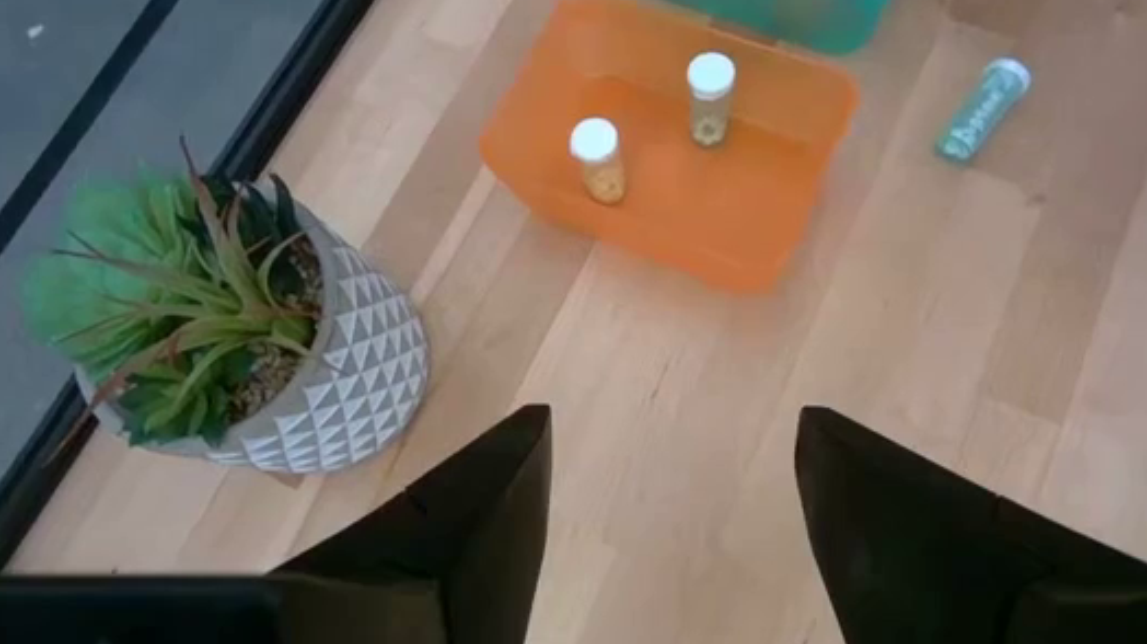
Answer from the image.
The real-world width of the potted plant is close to 12.3 centimeters.
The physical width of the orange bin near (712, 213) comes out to 13.3 centimeters.
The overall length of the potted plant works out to 18.3 centimeters.
